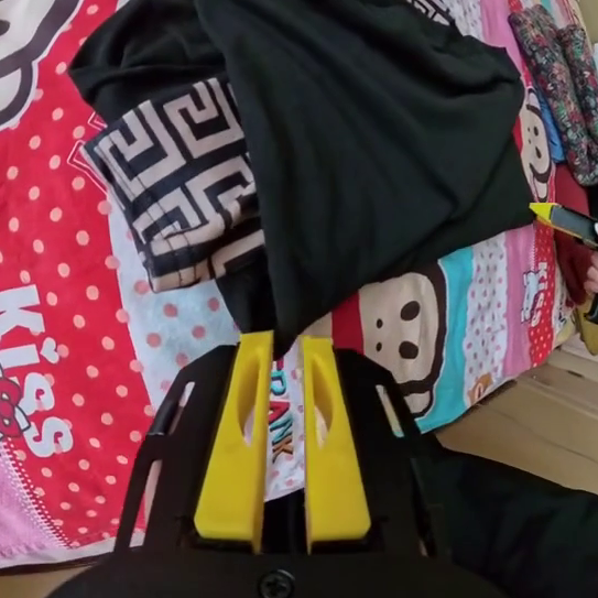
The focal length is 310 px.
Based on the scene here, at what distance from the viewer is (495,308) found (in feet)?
1.12

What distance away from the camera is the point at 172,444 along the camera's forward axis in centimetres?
7.2

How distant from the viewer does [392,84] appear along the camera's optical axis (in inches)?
7.43

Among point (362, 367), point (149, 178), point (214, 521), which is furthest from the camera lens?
point (149, 178)

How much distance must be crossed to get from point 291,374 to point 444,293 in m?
0.17

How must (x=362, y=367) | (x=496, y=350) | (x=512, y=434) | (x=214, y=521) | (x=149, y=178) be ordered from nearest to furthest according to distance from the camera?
(x=214, y=521) → (x=362, y=367) → (x=149, y=178) → (x=496, y=350) → (x=512, y=434)

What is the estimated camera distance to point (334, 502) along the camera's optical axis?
61 mm

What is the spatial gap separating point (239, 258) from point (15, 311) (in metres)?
0.13

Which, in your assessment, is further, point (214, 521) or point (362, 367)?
point (362, 367)

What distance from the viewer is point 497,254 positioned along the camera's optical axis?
13.13 inches

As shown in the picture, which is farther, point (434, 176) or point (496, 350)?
point (496, 350)

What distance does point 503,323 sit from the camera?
0.35 meters

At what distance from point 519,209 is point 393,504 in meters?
0.38

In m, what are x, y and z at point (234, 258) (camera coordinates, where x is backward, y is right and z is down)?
(-0.151, -0.032, -0.020)

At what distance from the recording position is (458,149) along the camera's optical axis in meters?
0.22

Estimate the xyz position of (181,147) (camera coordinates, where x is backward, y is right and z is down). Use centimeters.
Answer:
(-13.9, -5.7, -7.7)

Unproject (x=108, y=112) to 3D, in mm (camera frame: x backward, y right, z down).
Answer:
(-128, -96, -100)

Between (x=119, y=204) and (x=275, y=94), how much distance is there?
10.5cm

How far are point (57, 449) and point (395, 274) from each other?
271 mm

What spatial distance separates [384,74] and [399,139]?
0.05 meters

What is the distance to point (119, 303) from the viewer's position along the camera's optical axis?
153 mm

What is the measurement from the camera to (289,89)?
0.537ft

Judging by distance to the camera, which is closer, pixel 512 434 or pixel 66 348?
pixel 66 348
